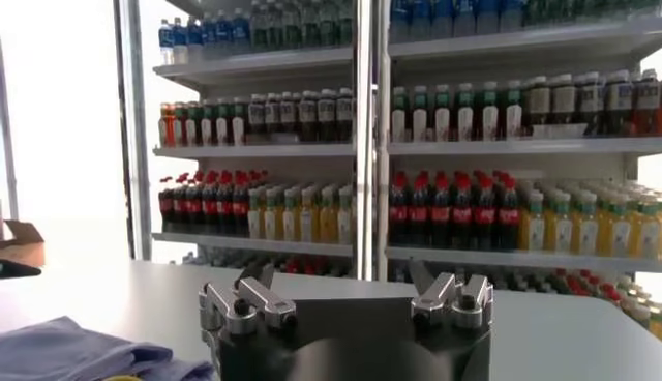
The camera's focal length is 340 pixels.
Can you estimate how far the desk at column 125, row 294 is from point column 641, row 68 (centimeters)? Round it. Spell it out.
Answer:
one hundred seventy-seven centimetres
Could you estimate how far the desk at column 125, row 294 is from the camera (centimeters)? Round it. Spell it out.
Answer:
sixty-five centimetres
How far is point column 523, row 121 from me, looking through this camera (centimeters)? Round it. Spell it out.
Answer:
one hundred ten centimetres
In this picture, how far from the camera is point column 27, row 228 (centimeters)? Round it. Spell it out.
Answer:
two hundred fifty centimetres
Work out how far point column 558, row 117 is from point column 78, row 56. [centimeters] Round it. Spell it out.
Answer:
two hundred eighty-three centimetres
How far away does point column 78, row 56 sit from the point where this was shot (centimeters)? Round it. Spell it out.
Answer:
two hundred thirty-one centimetres
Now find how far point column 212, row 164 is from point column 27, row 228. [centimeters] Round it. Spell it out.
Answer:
one hundred eighty-four centimetres
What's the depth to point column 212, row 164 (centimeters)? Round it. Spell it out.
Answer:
one hundred seventy-five centimetres
